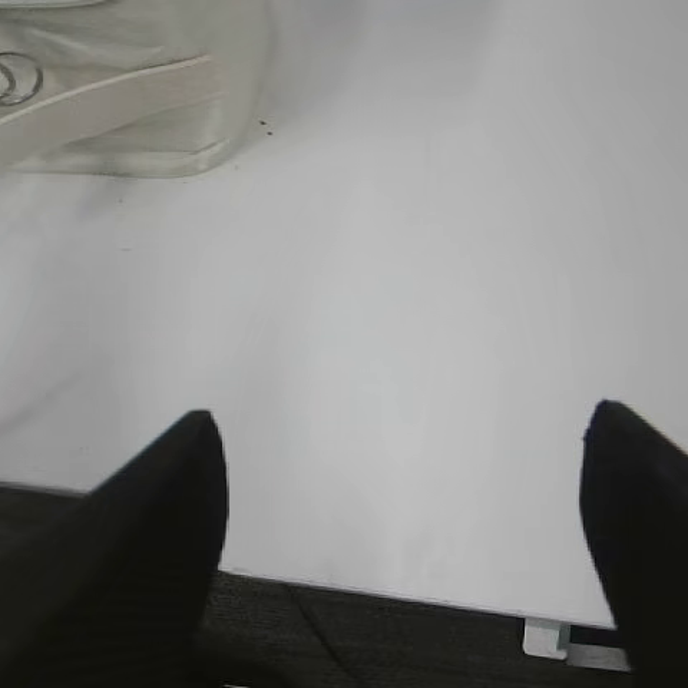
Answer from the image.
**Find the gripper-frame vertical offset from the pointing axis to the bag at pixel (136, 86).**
35 mm up.

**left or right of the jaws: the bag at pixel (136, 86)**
Left.

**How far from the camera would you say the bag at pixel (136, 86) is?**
327 mm.

